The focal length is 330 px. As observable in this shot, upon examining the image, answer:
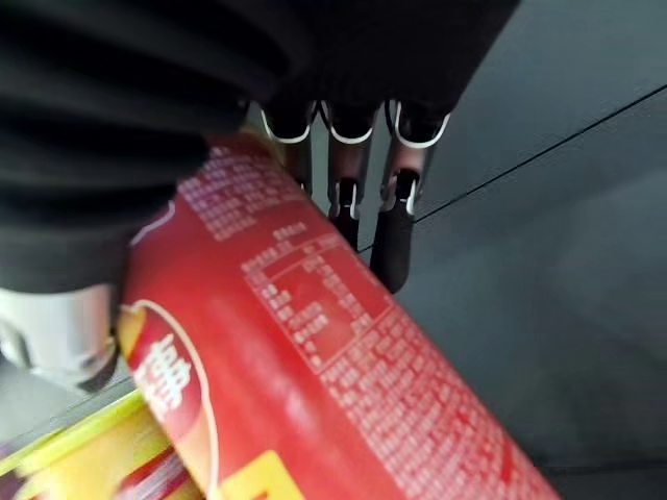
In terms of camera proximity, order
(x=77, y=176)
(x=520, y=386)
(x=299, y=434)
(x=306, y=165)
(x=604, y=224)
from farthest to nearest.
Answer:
(x=520, y=386) > (x=604, y=224) > (x=306, y=165) > (x=299, y=434) > (x=77, y=176)

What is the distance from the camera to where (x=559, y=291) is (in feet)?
0.67

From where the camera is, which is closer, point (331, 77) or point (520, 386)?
point (331, 77)

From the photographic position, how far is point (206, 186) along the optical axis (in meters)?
0.08

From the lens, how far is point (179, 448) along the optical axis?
0.07 meters

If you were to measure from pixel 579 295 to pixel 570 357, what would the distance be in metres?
0.04

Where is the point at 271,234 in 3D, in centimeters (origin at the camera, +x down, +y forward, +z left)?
(-0.8, 8.1, 1.1)

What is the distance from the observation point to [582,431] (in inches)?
8.33

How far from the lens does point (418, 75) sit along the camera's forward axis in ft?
0.21

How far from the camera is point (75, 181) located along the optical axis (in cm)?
4.7

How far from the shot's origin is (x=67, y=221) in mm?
50

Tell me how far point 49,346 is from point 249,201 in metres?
0.05

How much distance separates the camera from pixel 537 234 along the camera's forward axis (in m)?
0.20

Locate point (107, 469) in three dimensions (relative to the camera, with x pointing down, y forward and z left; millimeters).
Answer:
(87, 140, 89)

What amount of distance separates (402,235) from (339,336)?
0.198ft

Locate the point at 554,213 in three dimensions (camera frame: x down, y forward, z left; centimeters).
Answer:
(-3.2, 19.7, -14.1)

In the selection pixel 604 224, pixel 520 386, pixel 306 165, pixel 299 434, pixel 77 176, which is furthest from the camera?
pixel 520 386

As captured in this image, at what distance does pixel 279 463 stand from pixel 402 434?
0.088 ft

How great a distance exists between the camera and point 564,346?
0.21 metres

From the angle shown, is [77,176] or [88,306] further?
[88,306]

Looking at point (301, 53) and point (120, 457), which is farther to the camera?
point (120, 457)

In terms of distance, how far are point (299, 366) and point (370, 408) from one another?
0.71 inches
